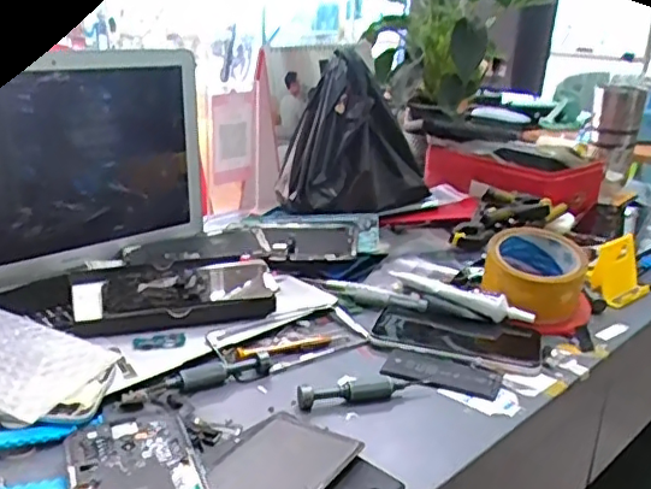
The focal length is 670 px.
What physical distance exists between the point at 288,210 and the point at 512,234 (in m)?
0.273

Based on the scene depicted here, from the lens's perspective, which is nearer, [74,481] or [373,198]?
[74,481]

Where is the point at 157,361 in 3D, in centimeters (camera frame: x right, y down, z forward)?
(-13.6, 9.5, 54.5)

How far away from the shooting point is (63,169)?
7.111 feet

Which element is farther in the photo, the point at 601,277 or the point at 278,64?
the point at 278,64

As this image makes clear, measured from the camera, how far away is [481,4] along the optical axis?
1047mm

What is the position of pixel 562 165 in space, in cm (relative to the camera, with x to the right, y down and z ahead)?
(34.5, -11.5, 98.0)

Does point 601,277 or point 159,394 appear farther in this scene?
point 601,277

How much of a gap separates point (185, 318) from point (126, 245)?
0.193 meters

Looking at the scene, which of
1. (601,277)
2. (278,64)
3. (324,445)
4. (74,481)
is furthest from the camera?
(278,64)

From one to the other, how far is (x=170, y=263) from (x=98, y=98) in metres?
1.496

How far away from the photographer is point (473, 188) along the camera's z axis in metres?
0.993

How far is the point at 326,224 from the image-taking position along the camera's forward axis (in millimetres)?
794

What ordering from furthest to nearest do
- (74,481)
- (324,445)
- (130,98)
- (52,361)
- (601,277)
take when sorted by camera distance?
(130,98) → (601,277) → (52,361) → (324,445) → (74,481)

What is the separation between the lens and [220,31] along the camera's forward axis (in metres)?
2.818

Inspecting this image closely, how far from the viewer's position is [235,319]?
0.614m

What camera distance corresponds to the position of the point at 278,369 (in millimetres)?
560

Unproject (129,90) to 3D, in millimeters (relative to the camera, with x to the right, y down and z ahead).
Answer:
(-576, -451, 1980)

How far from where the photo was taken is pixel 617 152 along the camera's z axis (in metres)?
1.163

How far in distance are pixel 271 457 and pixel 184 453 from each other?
2.09 inches

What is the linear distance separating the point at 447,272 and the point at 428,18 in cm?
58.6

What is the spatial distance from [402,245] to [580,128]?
1.425m

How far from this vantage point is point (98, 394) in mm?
481
